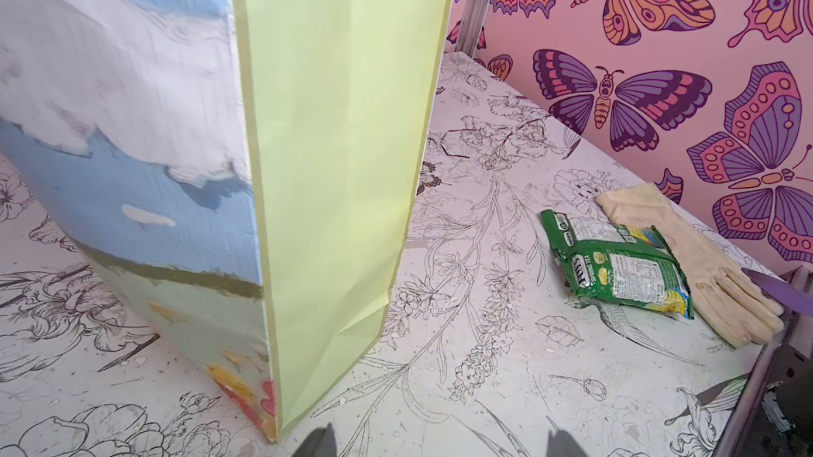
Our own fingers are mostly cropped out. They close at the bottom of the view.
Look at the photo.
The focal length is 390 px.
How far forward until the jaws are level with the paper bag @ (338, 128), in cm? A rough figure will do. Answer: 10 centimeters forward.
Check whether the end effector's approach axis comes within 3 centimeters of the paper bag @ (338, 128). Answer: no
